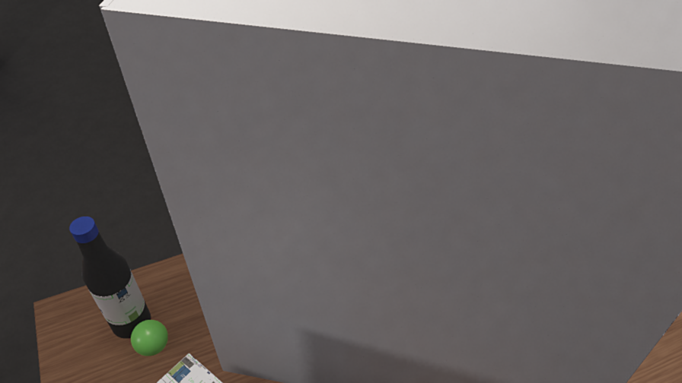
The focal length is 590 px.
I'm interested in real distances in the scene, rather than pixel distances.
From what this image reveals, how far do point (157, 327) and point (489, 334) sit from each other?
1.565ft

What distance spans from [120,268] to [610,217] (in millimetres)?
616

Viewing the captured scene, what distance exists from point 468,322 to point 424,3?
1.148 feet

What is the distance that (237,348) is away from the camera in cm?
79.3

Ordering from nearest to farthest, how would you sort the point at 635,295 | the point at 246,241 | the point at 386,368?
the point at 635,295 < the point at 246,241 < the point at 386,368

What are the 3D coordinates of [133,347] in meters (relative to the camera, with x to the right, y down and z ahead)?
(-0.298, 0.225, 0.849)

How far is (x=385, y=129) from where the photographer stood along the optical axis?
0.461 meters

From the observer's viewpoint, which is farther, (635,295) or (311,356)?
(311,356)

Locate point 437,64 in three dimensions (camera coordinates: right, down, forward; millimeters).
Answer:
(67, -88, 409)

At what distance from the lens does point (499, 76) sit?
0.405m

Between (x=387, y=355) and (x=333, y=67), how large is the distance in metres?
0.417

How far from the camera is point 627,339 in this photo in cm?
59.5

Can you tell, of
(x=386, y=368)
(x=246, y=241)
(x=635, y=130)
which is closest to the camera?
(x=635, y=130)

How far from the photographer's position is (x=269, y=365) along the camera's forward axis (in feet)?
2.659

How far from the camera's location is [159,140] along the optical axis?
0.525 metres

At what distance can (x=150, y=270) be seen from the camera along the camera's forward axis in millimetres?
978

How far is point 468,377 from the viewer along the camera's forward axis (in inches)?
28.31

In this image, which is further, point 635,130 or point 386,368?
point 386,368

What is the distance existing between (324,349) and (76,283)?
1596 millimetres

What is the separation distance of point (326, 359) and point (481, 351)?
204mm

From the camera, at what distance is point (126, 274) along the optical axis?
81.5 cm

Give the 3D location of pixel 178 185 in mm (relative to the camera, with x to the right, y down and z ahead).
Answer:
(-156, -5, 566)
